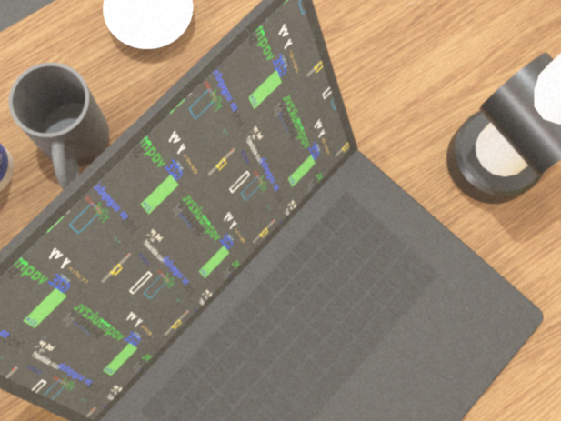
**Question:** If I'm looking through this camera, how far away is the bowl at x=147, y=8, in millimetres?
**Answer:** Looks like 669 mm.

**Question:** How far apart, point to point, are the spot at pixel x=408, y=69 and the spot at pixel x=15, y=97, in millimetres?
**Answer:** That's roughly 362 mm.

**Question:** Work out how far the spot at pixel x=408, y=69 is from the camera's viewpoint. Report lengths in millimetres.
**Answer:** 671 mm, roughly.

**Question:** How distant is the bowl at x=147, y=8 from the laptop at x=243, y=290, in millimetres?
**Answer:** ~292 mm

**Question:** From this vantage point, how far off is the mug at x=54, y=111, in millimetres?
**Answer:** Around 640 mm.

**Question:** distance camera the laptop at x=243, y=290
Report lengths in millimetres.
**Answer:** It's about 600 mm away.

